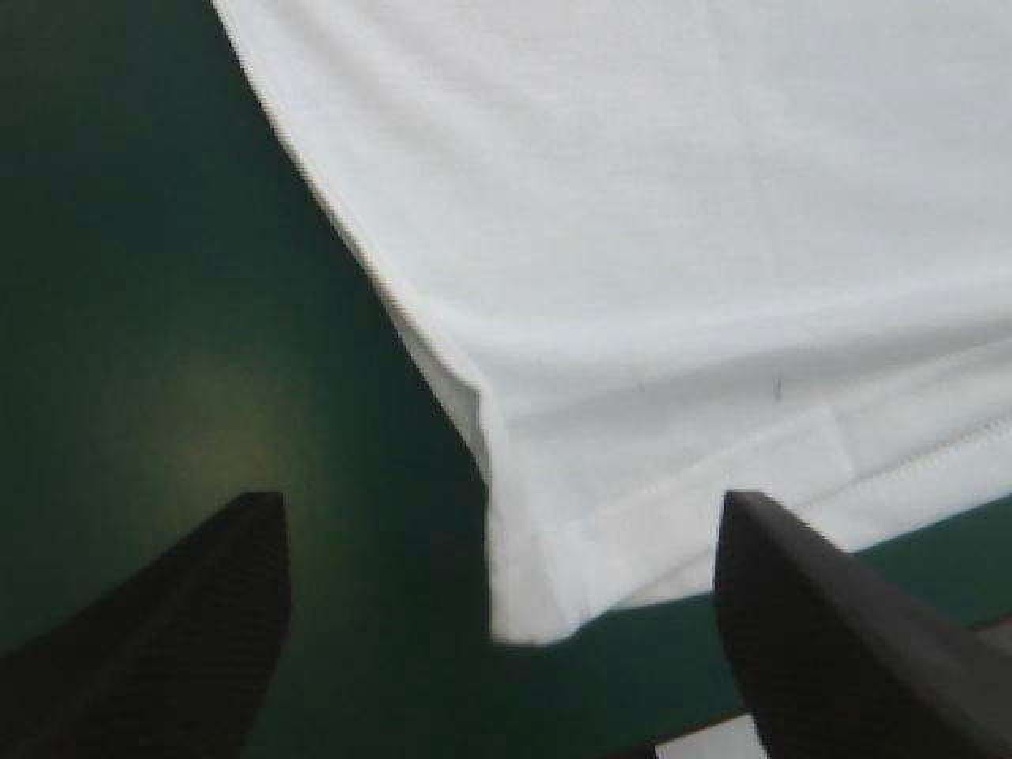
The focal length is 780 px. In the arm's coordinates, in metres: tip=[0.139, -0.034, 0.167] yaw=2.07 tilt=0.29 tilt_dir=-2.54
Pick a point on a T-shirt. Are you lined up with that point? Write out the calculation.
T-shirt: pixel (683, 252)
Spot straight below the gripper: (515, 437)
Gap right in the picture ≈ 0.046 m
Gap up in the picture ≈ 0.048 m
Picture right, in the arm's axes = (cos(yaw), sin(yaw)) = (cos(2.07), sin(2.07)) = (-0.479, 0.878)
Picture up, in the arm's axes = (-sin(yaw), cos(yaw)) = (-0.878, -0.479)
Move = gap right × picture right + gap up × picture up = 0.046 × (-0.479, 0.878) + 0.048 × (-0.878, -0.479) = (-0.064, 0.017) m
New position = tip + move = (0.139, -0.034) + (-0.064, 0.017) = (0.075, -0.017) m
Length of the move = √((-0.064)² + 0.017²) = 0.066 m
Lined up (within 0.02 m)? 0.066 ≥ 0.02, so no
